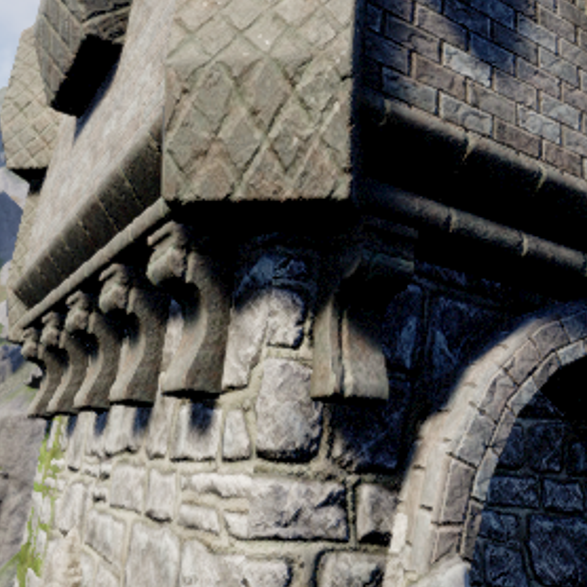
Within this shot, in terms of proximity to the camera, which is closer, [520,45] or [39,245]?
[520,45]

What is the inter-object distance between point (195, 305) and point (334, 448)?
1.03 metres

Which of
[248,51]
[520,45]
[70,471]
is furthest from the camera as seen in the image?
[70,471]

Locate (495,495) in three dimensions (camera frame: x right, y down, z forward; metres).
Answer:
(2.09, 2.06, 6.88)

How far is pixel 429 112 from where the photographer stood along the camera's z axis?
3271 millimetres

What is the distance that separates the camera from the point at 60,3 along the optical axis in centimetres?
530

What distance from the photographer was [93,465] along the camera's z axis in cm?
524

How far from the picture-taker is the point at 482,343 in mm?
3814

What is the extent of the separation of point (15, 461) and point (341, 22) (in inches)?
2592

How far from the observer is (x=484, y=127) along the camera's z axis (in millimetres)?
3452

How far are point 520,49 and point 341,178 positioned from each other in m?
1.65

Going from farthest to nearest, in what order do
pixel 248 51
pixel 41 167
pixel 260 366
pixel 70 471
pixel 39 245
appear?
pixel 41 167
pixel 39 245
pixel 70 471
pixel 260 366
pixel 248 51

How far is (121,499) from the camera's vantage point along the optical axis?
14.7ft

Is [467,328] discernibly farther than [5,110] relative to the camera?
No

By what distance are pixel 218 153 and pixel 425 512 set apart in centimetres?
192

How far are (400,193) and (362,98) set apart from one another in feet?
1.60

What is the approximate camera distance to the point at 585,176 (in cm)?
382

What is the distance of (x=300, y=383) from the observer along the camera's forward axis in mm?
3222

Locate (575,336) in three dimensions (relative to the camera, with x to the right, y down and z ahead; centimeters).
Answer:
(167, 25, 386)

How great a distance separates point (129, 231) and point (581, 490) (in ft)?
15.2

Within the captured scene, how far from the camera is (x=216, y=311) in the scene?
3.50 m

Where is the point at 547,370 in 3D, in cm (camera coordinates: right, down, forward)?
(143, 43, 369)

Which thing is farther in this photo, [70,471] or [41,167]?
[41,167]
